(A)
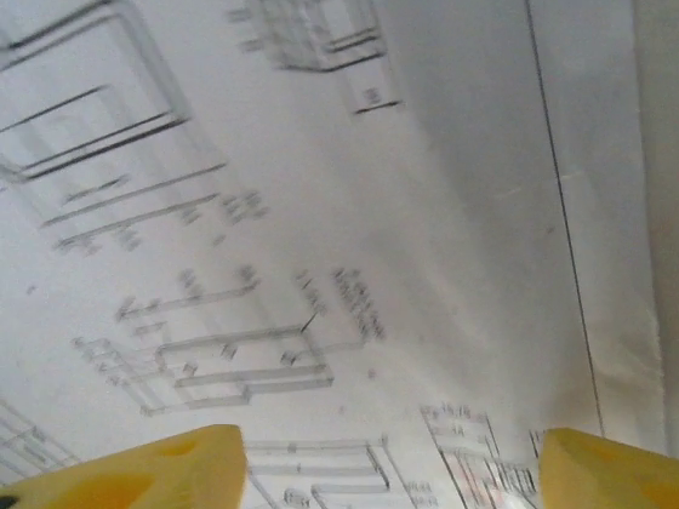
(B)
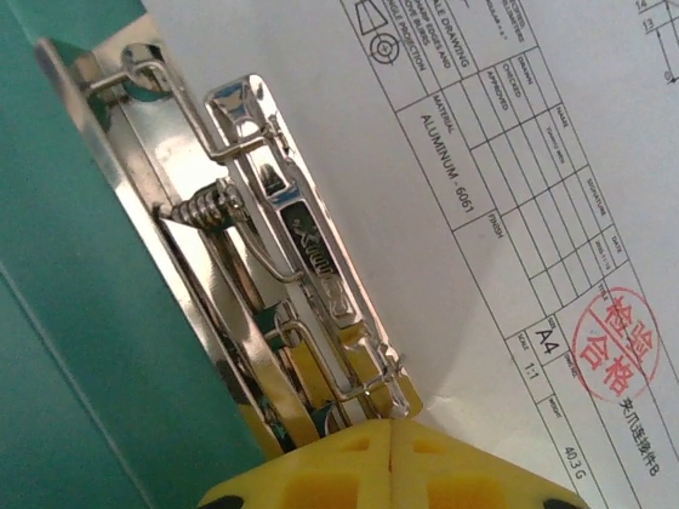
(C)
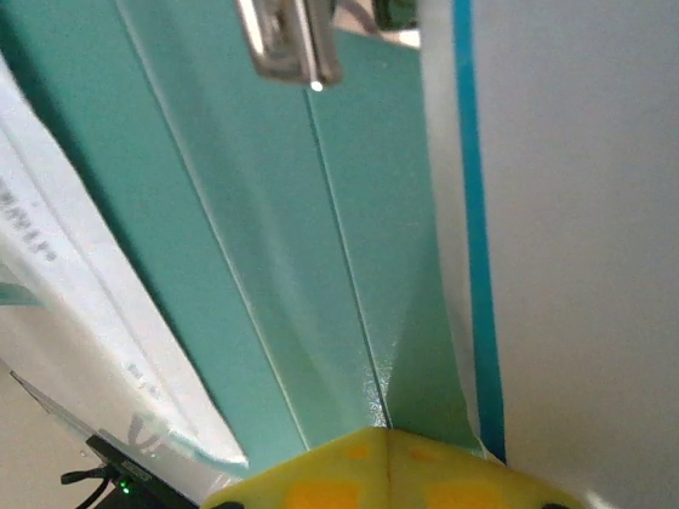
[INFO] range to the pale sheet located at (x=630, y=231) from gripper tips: 6.5 cm
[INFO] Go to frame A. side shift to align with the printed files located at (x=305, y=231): 1.7 cm left
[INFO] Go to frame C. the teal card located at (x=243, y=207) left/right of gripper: left
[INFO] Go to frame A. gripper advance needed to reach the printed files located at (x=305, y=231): 1.4 cm
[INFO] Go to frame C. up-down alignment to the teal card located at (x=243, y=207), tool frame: 4.8 cm up
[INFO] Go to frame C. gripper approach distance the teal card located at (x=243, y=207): 0.6 cm
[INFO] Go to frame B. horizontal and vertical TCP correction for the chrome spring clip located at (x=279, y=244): 1.9 cm left, 4.2 cm up
